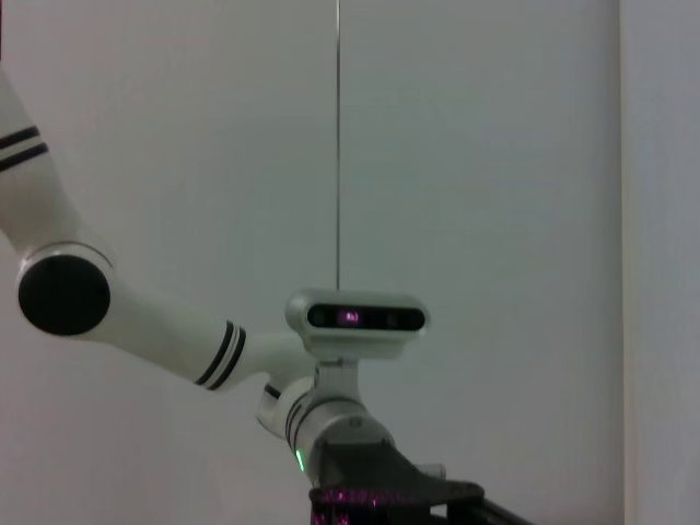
What's the camera depth reading for the point at column 284, row 67? Reply in plain English.
Answer: Along the camera's viewing axis, the point at column 284, row 67 is 75.2cm out.
Report the depth value at the point at column 638, row 108. Reply in plain English.
Answer: In camera coordinates, the point at column 638, row 108 has a depth of 81.2cm.
In three-dimensional space, how far apart are the point at column 56, row 129 and the point at column 586, row 354? Reply in plain English.
Answer: A straight line from the point at column 56, row 129 to the point at column 586, row 354 would be 67.2cm long.
Is the camera closer to the point at column 586, row 354 than to the point at column 56, row 129? Reply YES or NO.
Answer: NO
Report the depth value at the point at column 540, row 277. Reply in plain English.
Answer: The image puts the point at column 540, row 277 at a depth of 82.3cm.
Compute the norm of the vector from the point at column 540, row 277 to the point at column 284, row 67. Reply in plain English.
Answer: distance from the point at column 540, row 277 to the point at column 284, row 67 is roughly 39.7cm
